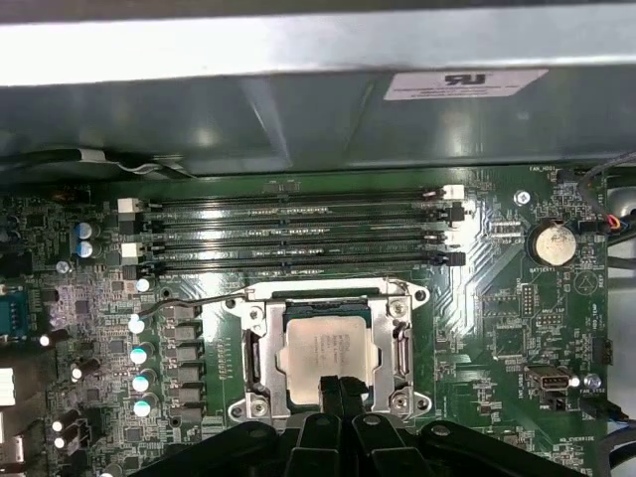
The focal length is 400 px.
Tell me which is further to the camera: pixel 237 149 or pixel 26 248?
pixel 26 248

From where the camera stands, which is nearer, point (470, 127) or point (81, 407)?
point (470, 127)

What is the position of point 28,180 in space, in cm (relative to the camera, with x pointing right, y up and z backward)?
(-13.1, 2.9, -17.8)

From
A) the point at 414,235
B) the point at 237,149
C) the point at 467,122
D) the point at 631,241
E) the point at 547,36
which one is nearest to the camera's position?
the point at 547,36

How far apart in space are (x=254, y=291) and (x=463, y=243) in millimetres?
101

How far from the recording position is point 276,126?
0.113 metres

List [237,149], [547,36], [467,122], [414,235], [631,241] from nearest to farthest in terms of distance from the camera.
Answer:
[547,36], [467,122], [237,149], [414,235], [631,241]

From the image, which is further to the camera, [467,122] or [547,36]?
[467,122]

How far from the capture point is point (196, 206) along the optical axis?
19.1 centimetres

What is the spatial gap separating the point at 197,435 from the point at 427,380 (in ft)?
0.396

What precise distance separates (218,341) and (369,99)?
0.481ft

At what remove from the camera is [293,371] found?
190mm

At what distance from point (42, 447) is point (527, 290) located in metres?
0.257

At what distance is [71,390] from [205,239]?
10.3 cm

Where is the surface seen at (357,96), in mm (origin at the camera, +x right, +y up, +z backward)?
(9, 33, -90)

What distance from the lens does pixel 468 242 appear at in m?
0.195

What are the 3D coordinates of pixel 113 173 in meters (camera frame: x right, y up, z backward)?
(-0.093, 0.032, -0.181)

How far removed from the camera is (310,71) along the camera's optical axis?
45 millimetres

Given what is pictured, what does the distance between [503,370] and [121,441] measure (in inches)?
7.80

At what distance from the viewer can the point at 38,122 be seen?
0.340 feet

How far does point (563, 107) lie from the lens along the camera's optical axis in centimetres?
10.3

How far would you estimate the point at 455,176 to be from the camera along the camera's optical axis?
0.636 feet

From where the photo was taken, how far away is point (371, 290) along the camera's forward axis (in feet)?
0.638
